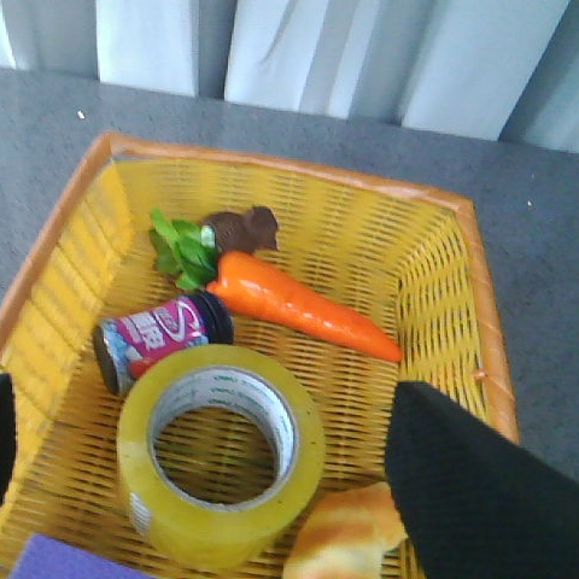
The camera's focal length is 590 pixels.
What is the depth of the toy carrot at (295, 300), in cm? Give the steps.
True span: about 19.2 cm
Opposite edges: (150, 233), (400, 349)
Apparent span = sqrt((400 - 150)^2 + (349 - 233)^2) = 276 px
Distance from the camera = focal length * true span / apparent span = 590 * 19.2 / 276 = 41.0 cm
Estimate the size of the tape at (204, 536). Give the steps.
True span: about 11.8 cm
Opposite edges: (137, 529), (291, 374)
Apparent span = sqrt((291 - 137)^2 + (529 - 374)^2) = 218 px
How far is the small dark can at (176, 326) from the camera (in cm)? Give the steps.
True span: about 8.5 cm
Opposite edges: (99, 364), (222, 304)
Apparent span = sqrt((222 - 99)^2 + (364 - 304)^2) = 137 px
Distance from the camera = focal length * true span / apparent span = 590 * 8.5 / 137 = 36.6 cm
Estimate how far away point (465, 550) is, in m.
0.08
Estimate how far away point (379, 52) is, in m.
0.57
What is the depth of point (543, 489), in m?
0.07
